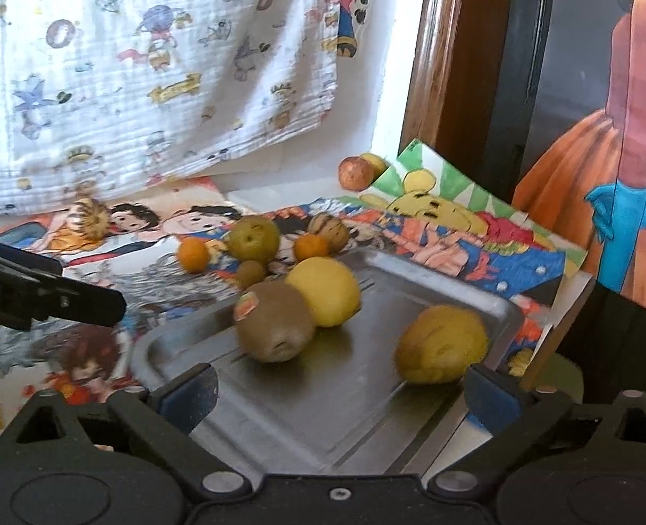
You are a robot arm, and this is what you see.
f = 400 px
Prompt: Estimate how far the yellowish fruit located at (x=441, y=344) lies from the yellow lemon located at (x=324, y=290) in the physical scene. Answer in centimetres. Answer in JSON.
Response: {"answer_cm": 10.1}

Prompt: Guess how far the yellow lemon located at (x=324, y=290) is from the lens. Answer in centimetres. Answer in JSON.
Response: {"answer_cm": 30.5}

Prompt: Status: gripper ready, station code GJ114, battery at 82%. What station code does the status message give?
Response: GJ114

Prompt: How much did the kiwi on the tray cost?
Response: The photo can't show what the kiwi cost, so I can't tell.

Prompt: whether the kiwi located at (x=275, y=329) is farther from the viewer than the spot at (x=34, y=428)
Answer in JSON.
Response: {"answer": true}

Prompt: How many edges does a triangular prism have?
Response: A triangular prism has nine edges.

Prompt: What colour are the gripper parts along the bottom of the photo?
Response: Black

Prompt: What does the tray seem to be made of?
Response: The tray seems to be made of metal.

